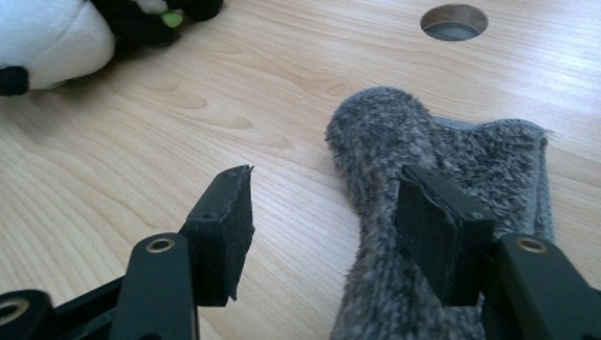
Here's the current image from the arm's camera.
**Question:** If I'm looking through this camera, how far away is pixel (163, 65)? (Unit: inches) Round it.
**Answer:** Pixel (163, 65) sits about 11 inches away.

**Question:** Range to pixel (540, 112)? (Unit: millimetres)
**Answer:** Estimated at 187 millimetres.

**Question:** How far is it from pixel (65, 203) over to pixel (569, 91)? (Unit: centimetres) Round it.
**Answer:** Close to 35 centimetres.

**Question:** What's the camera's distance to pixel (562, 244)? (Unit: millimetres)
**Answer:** Its depth is about 147 millimetres.

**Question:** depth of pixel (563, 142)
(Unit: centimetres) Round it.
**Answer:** Its depth is about 17 centimetres.

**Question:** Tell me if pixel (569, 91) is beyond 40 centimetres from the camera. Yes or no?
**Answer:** no

